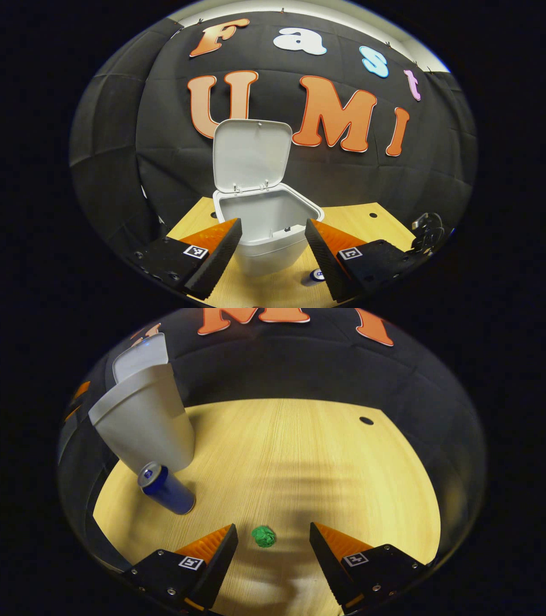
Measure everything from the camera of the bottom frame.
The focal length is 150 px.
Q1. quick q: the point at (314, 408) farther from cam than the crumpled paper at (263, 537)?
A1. Yes

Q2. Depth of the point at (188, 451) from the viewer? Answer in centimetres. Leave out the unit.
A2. 27.4

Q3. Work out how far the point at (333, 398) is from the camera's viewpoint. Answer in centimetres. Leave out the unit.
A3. 43.2

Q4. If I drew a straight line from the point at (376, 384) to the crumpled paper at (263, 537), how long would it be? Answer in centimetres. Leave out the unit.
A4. 58.2

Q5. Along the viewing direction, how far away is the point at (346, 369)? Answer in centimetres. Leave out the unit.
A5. 32.6

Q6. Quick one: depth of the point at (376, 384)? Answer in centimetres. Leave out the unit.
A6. 33.7

